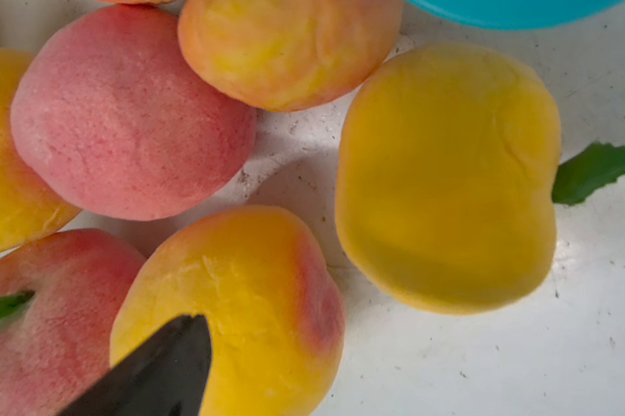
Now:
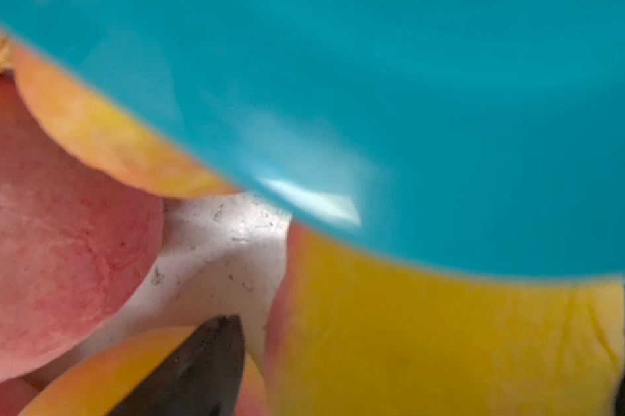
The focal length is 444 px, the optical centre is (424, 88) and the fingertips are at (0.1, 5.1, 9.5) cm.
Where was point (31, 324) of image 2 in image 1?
[182, 172]
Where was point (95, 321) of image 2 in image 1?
[215, 182]
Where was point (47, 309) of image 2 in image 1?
[191, 164]
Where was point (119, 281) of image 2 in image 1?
[232, 157]
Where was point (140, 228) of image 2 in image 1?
[245, 124]
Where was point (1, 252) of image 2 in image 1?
[169, 118]
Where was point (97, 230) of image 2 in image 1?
[223, 116]
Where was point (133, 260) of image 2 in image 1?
[241, 145]
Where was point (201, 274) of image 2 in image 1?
[277, 175]
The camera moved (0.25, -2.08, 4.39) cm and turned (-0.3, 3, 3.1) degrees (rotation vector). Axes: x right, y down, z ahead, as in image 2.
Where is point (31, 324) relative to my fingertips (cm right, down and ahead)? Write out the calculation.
Match in image 1: (182, 172)
Lens distortion: small
With the camera's turn undone = (182, 172) rotated by (0.3, -3, -3.1) degrees = (156, 186)
Shift in y = 186 - 324 = -138 px
Pixels from centre = 186 - 88 = 98 px
Depth = (focal length × move down - pixels from centre × move ahead) / shift = (444 × (-2.08) - 98 × 4.39) / (-138) = (-923.52 - 430.22) / (-138) = -1353.74 / (-138) = 9.8 cm
Right of the camera ≈ -8.7 cm
Down from the camera ≈ 4.9 cm
Offset = (right, down, depth) - fingertips = (-8.7, 4.9, 9.8) - (0.1, 5.1, 9.5) = (-8.8, -0.2, 0.3) cm
Would closing now pinch that exact spot? no
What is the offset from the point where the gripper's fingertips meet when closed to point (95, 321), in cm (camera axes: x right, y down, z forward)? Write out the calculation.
Match in image 1: (215, 182)
Lens distortion: small
With the camera's turn undone = (215, 182) rotated by (0.3, -3, -3.1) degrees = (192, 194)
Shift in y = 194 - 321 = -127 px
Pixels from centre = 194 - 88 = 106 px
Depth = (focal length × move down - pixels from centre × move ahead) / shift = (444 × (-2.08) - 106 × 4.39) / (-127) = (-923.52 - 465.34) / (-127) = -1388.86 / (-127) = 10.9 cm
Right of the camera ≈ -8.1 cm
Down from the camera ≈ 5.4 cm
Offset = (right, down, depth) - fingertips = (-8.1, 5.4, 10.9) - (0.1, 5.1, 9.5) = (-8.2, 0.3, 1.4) cm
Would closing now pinch that exact spot? no
